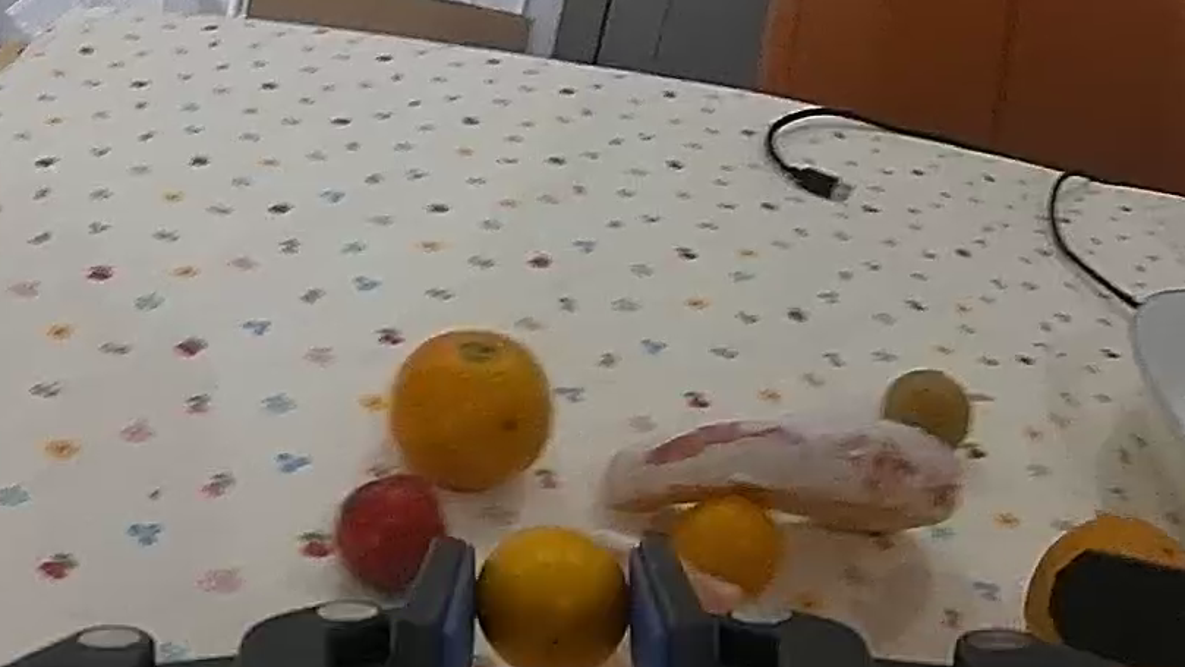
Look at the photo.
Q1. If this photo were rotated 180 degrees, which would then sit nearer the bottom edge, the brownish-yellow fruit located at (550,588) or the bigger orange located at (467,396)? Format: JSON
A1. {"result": "the bigger orange"}

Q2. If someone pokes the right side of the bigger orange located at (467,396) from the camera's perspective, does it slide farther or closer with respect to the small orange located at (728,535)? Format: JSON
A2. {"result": "farther"}

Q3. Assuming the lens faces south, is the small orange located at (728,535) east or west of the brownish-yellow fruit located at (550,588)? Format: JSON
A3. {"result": "west"}

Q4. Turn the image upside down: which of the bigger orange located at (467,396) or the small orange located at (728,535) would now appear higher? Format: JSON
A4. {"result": "the small orange"}

